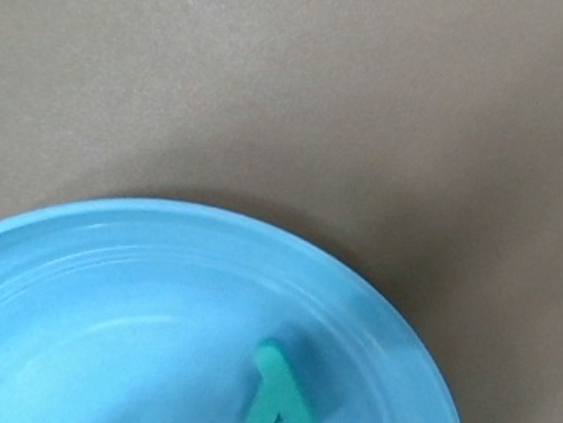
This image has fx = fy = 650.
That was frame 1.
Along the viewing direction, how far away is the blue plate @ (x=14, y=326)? Somewhere near 201 millimeters.
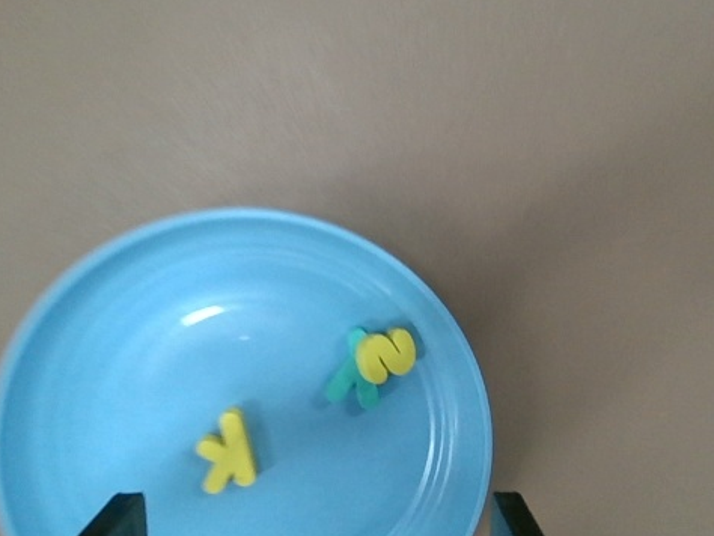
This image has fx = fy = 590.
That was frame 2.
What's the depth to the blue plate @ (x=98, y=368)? That's 241 millimeters.
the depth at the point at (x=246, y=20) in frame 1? About 197 millimeters from the camera.
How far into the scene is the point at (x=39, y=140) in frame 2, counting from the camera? Roughly 236 millimeters.
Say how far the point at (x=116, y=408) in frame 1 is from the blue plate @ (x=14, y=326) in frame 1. 40 millimeters or so.
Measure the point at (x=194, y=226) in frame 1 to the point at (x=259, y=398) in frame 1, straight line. Around 58 millimeters, point to point.
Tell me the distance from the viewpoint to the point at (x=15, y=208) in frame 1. It's about 202 millimeters away.
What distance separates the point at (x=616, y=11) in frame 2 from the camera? It's about 250 millimeters away.
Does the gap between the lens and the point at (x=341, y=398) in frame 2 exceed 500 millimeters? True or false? False
